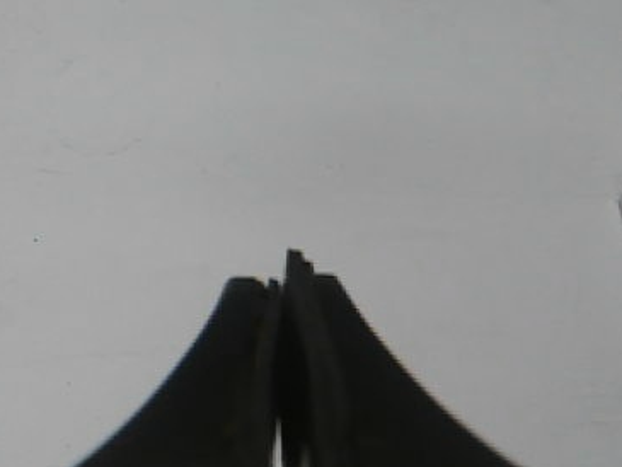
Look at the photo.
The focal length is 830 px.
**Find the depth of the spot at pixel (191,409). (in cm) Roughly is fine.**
9 cm.

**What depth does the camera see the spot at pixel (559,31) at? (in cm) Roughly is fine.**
44 cm.

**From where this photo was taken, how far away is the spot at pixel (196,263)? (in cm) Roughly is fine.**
35 cm.

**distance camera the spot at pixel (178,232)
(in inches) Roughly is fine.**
14 in.

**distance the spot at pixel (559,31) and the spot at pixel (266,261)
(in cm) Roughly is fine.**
21 cm.

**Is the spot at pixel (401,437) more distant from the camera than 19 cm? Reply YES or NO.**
NO.

